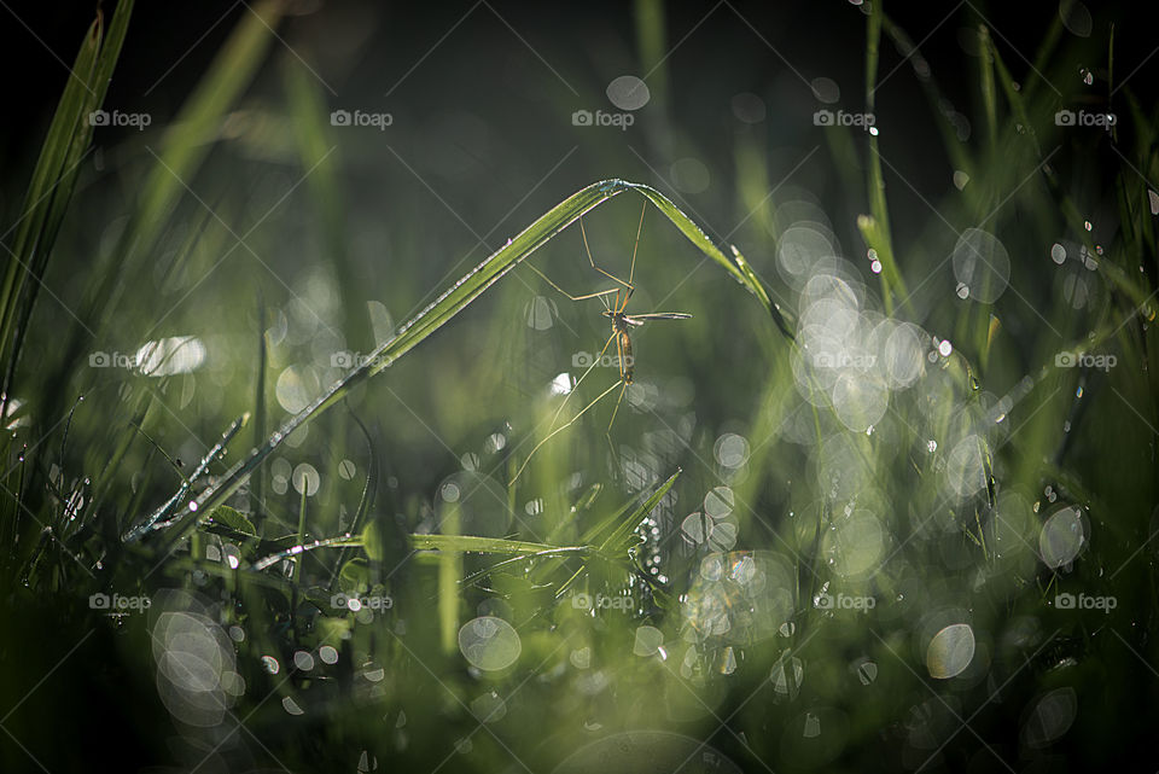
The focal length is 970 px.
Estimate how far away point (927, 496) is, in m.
0.160
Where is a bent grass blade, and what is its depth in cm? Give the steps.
Pixel: (458, 304)
Edge pixels: (163, 541), (680, 213)
Apparent size = √((680 - 163)² + (541 - 213)²) = 612 px
Real size ≈ 8.8 cm
Depth = focal length × real size / apparent size = 970 × 8.8 / 612 = 13.9 cm
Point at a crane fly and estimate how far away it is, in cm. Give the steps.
Pixel: (616, 335)
Edge pixels: (512, 482), (645, 202)
Apparent size = √((645 - 512)² + (482 - 202)²) = 310 px
Real size ≈ 6.3 cm
Depth = focal length × real size / apparent size = 970 × 6.3 / 310 = 19.7 cm
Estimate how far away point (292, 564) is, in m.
0.148
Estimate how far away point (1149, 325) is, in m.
0.166
